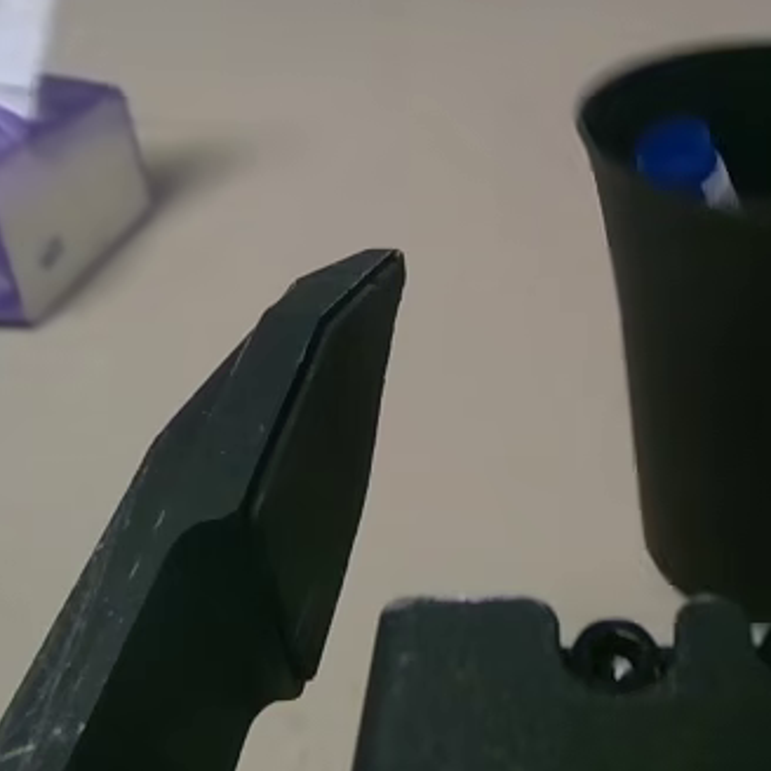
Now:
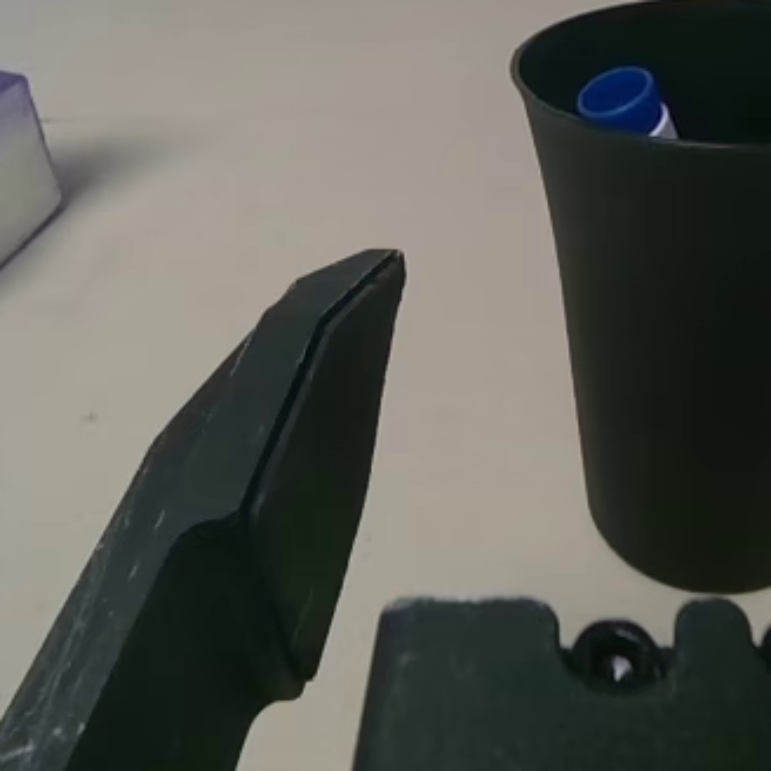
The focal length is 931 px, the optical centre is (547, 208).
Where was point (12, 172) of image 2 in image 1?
[106, 179]
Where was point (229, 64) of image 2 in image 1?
[307, 73]
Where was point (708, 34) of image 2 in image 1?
[769, 76]
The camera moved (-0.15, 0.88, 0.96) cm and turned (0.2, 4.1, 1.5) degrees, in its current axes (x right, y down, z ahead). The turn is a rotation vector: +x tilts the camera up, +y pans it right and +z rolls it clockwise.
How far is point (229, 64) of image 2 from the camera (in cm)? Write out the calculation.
Same point in image 1: (307, 73)
Lens distortion: small
Corrected for the turn = (307, 73) rotated by (-0.2, -4.1, -1.5) degrees = (231, 81)
Disparity in y = 81 − 64 = 17 px
Pixels from centre = 81 − 208 = -127 px
Depth = (focal length × move down − pixels from centre × move ahead) ÷ disparity = (931 × 0.88 − (-127) × 0.96) ÷ 17 = (819.28 − (-121.92)) ÷ 17 = 941.2 ÷ 17 = 55.4 cm
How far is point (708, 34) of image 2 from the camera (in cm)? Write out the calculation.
Same point in image 1: (769, 76)
Lens distortion: small
Corrected for the turn = (769, 76) rotated by (-0.2, -4.1, -1.5) degrees = (696, 76)
Disparity in y = 76 − 34 = 42 px
Pixels from centre = 76 − 208 = -132 px
Depth = (focal length × move down − pixels from centre × move ahead) ÷ disparity = (931 × 0.88 − (-132) × 0.96) ÷ 42 = (819.28 − (-126.72)) ÷ 42 = 946 ÷ 42 = 22.5 cm
